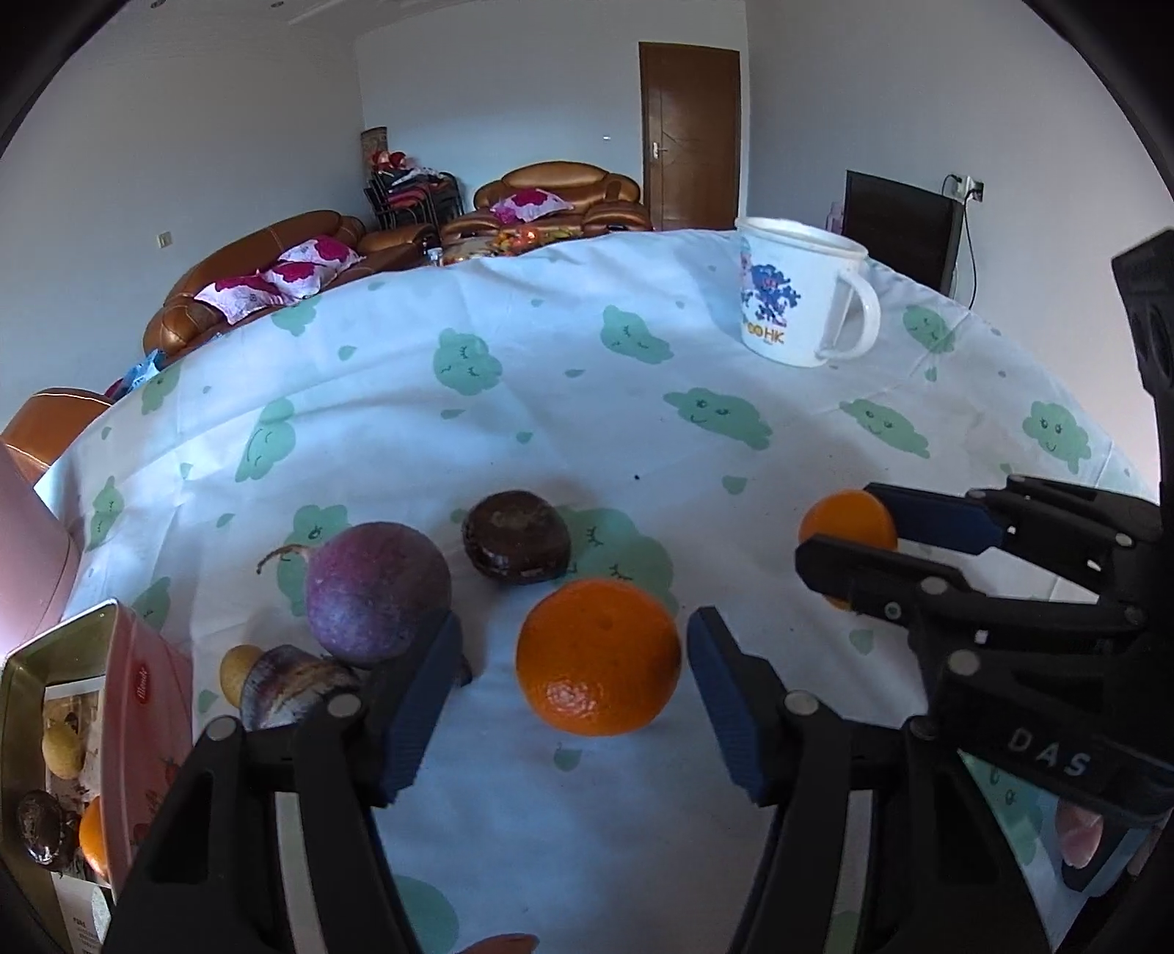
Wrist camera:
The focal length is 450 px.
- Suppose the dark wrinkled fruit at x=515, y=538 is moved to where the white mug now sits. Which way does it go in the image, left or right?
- right
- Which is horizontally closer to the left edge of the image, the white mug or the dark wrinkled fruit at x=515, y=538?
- the dark wrinkled fruit
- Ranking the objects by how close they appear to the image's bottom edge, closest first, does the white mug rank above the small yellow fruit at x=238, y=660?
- no
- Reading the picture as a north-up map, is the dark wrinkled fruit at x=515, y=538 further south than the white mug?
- yes
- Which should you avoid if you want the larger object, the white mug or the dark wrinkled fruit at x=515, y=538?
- the dark wrinkled fruit
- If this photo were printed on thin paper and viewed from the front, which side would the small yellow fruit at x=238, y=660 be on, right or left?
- left
